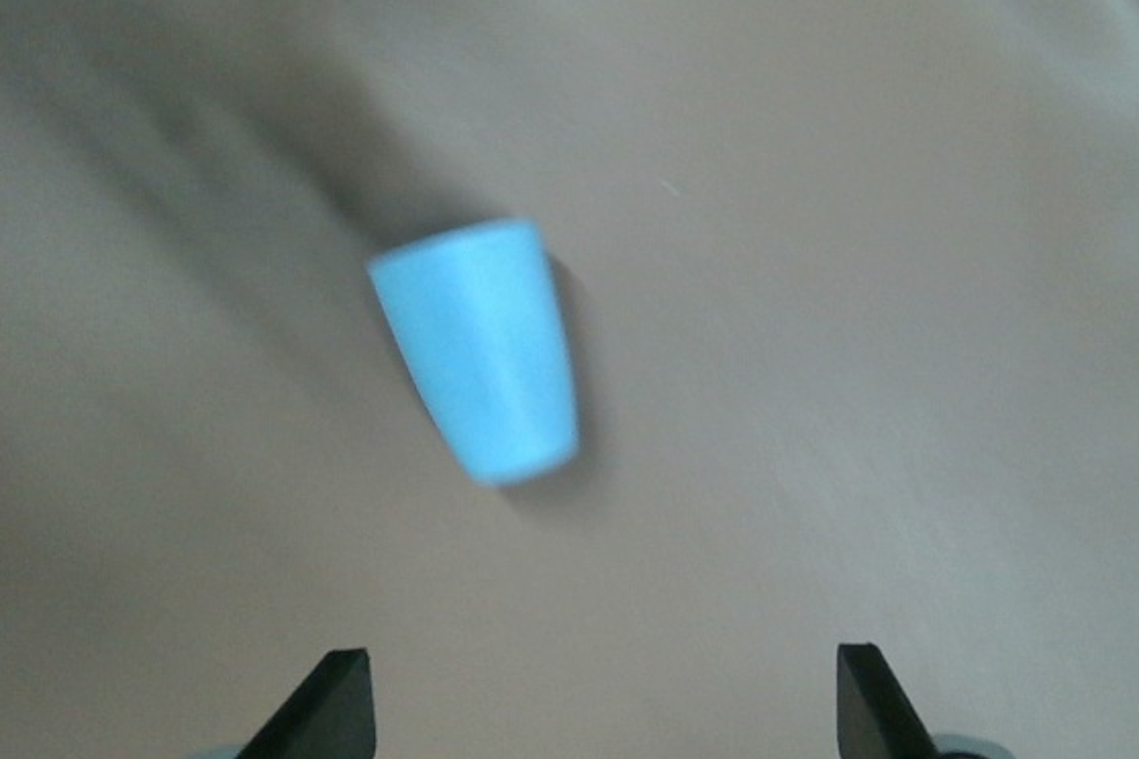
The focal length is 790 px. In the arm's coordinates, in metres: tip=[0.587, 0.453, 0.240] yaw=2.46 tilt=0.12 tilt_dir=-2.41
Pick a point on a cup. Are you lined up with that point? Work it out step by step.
Cup: pixel (470, 300)
Going straight down, the gripper lands at: (624, 491)
Offset right in the image ≈ -0.063 m
Offset up in the image ≈ 0.090 m
Image right, in the arm's axes = (cos(yaw), sin(yaw)) = (cos(2.46), sin(2.46)) = (-0.777, 0.630)
Image up, in the arm's axes = (-sin(yaw), cos(yaw)) = (-0.630, -0.777)
Move = offset right × image right + offset up × image up = -0.063 × (-0.777, 0.630) + 0.090 × (-0.630, -0.777) = (-0.008, -0.110) m
Target = tip + move = (0.587, 0.453) + (-0.008, -0.110) = (0.579, 0.343) m
Length of the move = √((-0.008)² + (-0.110)²) = 0.110 m
Lined up (within 0.02 m)? 0.110 ≥ 0.02, so no
